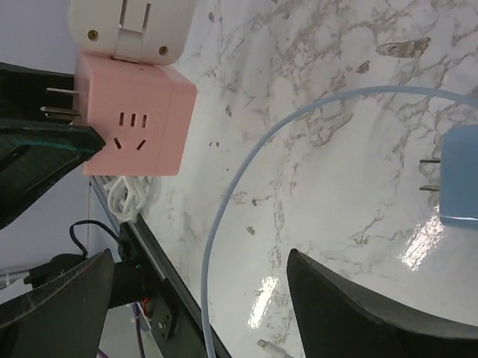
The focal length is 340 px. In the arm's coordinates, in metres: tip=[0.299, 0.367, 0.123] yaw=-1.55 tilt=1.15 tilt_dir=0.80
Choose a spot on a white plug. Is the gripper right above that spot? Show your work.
White plug: at (140, 31)
Where the gripper would land: (354, 229)
Error right in the picture ~ -0.066 m
Error up in the picture ~ 0.113 m
Picture right, in the arm's axes = (cos(yaw), sin(yaw)) = (cos(-1.55), sin(-1.55)) = (0.021, -1.000)
Picture up, in the arm's axes = (-sin(yaw), cos(yaw)) = (1.000, 0.021)
Move = error right * picture right + error up * picture up = -0.066 * (0.021, -1.000) + 0.113 * (1.000, 0.021) = (0.112, 0.068) m
Target = tip + move = (0.299, 0.367) + (0.112, 0.068) = (0.411, 0.435) m
Distance to move = sqrt(0.112**2 + 0.068**2) = 0.131 m
Lined up (within 0.02 m)? 0.131 >= 0.02, so no
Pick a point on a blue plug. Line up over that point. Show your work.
Blue plug: at (462, 188)
Where the gripper would land: (354, 229)
Error right in the picture ~ 0.066 m
Error up in the picture ~ 0.032 m
Picture right, in the arm's axes = (cos(yaw), sin(yaw)) = (cos(-1.55), sin(-1.55)) = (0.021, -1.000)
Picture up, in the arm's axes = (-sin(yaw), cos(yaw)) = (1.000, 0.021)
Move = error right * picture right + error up * picture up = 0.066 * (0.021, -1.000) + 0.032 * (1.000, 0.021) = (0.033, -0.065) m
Target = tip + move = (0.299, 0.367) + (0.033, -0.065) = (0.332, 0.302) m
Distance to move = sqrt(0.033**2 + (-0.065)**2) = 0.073 m
Lined up already (within 0.02 m)? 0.073 >= 0.02, so no
